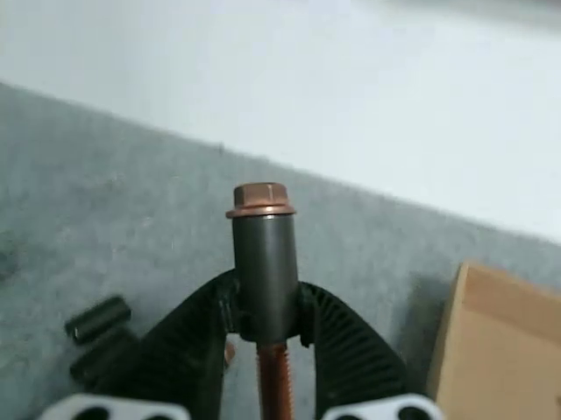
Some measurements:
Find the real distance, not the image one, between the dark grey cylindrical metal sleeve seen at (264,238) and the box seen at (495,369). [metres]
0.238 m.
Given the dark grey cylindrical metal sleeve seen at (264,238) and the box, return the one farther from the camera.
The box.
How long is the dark grey cylindrical metal sleeve seen at (264,238) from one end to the other in metres?
0.035 m.
Tell me how far into the scene the black-sleeved copper bolt seen at (261,213) sits, measured from the camera. [metres]
0.108 m.
How wide should I open the fingers to get around the dark grey cylindrical metal sleeve seen at (264,238) in metres?
0.017 m.
